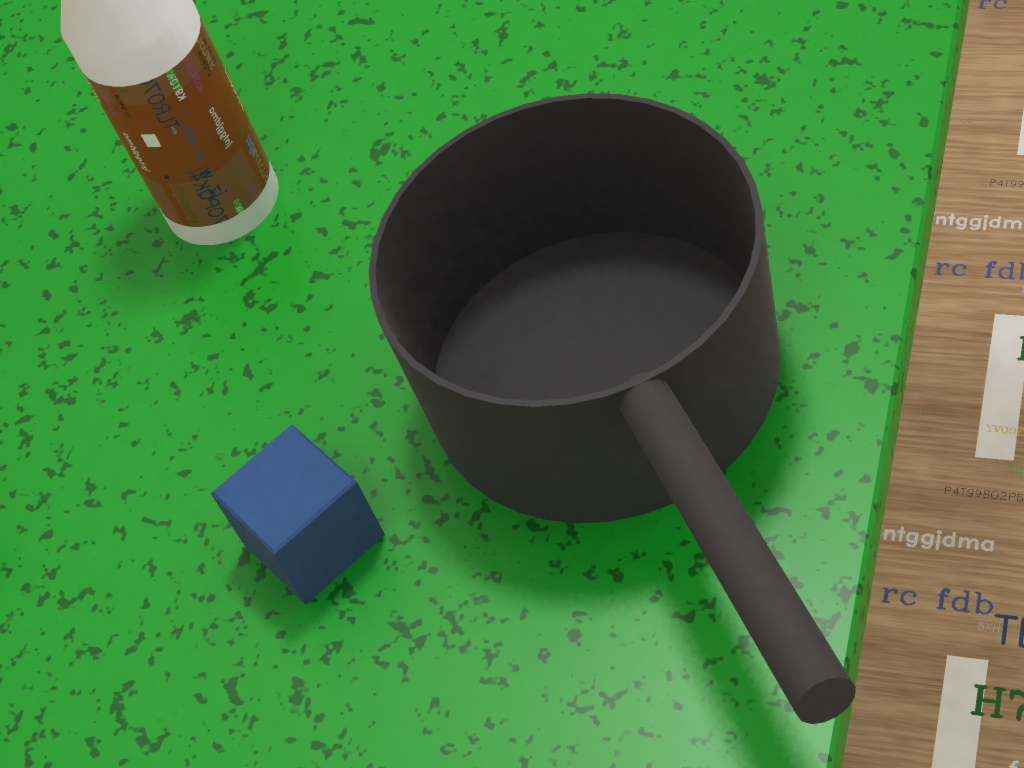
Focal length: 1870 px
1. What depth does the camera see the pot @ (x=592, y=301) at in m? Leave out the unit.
0.887
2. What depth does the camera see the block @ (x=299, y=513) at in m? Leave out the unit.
0.800
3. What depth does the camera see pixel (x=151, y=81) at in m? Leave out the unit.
0.875
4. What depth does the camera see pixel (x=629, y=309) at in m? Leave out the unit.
0.880
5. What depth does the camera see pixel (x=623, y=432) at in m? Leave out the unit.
0.764
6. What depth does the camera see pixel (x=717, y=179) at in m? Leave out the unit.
0.832
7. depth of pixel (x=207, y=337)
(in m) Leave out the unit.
0.933
